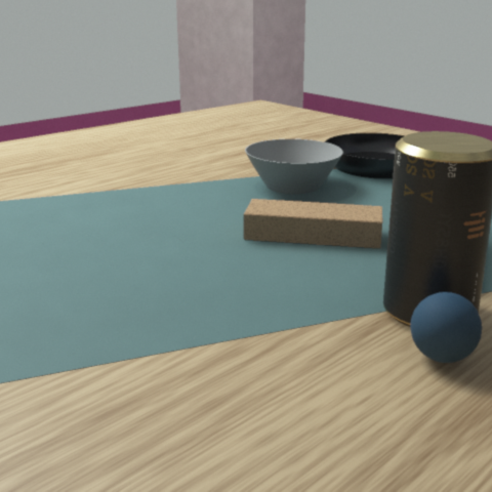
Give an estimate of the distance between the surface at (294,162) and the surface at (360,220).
9 inches
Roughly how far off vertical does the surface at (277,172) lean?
30 degrees
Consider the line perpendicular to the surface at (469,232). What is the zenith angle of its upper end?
90 degrees
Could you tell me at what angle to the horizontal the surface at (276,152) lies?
60 degrees
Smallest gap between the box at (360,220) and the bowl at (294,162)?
3 inches
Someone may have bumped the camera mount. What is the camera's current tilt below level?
22 degrees
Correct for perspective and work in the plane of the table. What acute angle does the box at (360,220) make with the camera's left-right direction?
11 degrees
